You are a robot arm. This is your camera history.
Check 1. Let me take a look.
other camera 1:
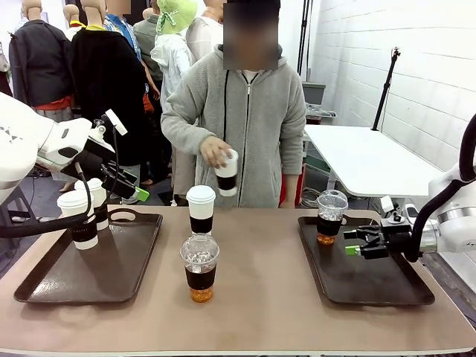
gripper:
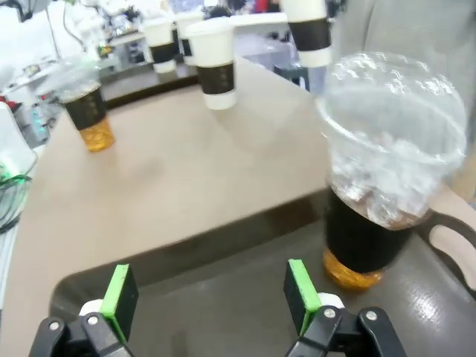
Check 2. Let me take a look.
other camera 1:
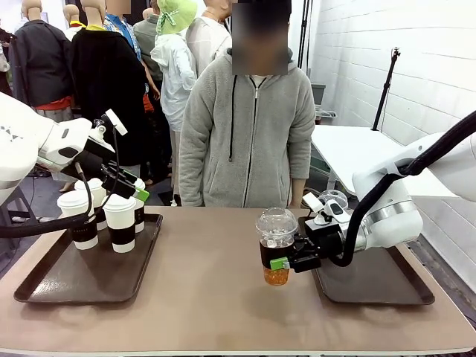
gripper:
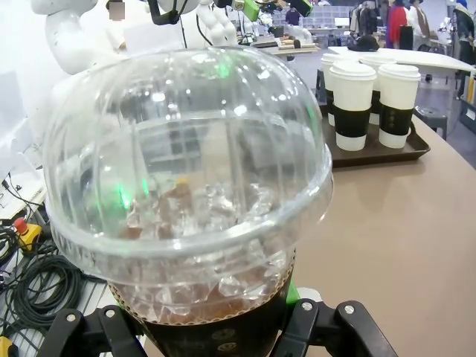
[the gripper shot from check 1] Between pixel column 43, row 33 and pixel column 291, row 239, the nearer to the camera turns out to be pixel column 291, row 239.
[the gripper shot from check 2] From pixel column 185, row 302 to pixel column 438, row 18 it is 6473mm.
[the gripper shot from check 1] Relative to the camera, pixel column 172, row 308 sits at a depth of 213mm.
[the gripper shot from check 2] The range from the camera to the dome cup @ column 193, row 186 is 79mm.
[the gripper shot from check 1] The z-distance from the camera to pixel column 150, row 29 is 639mm.
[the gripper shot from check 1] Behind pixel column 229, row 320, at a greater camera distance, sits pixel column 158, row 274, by 33mm.
